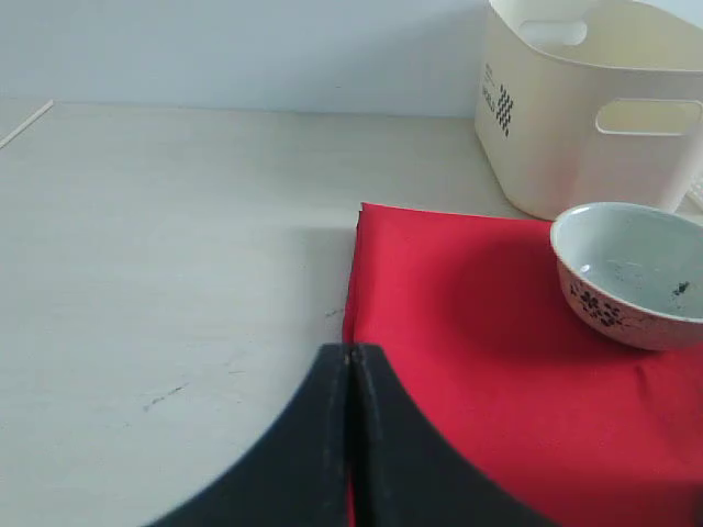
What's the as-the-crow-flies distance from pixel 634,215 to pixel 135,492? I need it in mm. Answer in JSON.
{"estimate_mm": 347}
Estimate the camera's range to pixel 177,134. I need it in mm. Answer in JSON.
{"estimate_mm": 591}
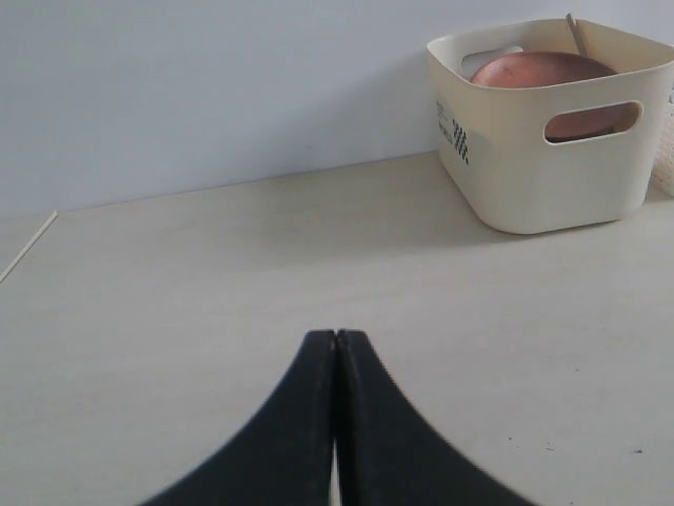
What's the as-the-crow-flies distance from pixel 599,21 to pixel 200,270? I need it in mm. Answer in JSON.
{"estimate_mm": 525}
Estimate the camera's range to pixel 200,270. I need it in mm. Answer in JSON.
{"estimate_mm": 517}
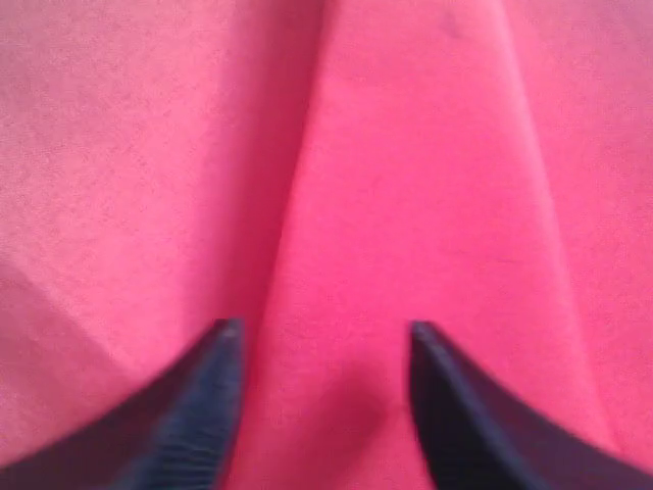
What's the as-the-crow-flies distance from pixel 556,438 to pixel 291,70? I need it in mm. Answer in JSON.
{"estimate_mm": 111}
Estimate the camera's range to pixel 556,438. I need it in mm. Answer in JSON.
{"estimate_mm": 72}
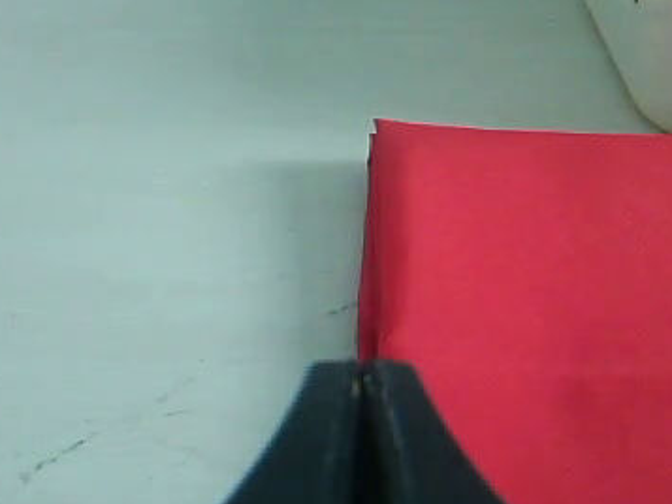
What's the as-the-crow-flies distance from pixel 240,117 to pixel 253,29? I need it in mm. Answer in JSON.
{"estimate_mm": 101}
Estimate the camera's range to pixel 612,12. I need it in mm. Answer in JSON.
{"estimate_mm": 518}
